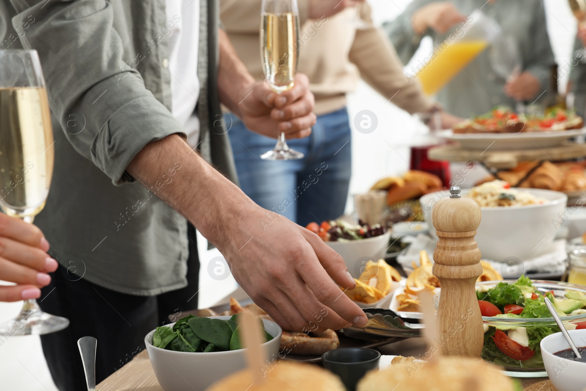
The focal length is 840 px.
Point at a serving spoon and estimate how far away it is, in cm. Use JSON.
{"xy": [562, 328], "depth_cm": 96.1}
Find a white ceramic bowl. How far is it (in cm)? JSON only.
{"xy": [512, 225], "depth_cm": 146.4}
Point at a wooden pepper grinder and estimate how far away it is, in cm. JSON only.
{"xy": [458, 275], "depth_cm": 97.5}
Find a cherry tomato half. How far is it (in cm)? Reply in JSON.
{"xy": [511, 347], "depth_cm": 103.0}
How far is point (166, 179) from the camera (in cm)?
115.3
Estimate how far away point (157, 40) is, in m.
1.518
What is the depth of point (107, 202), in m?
1.543
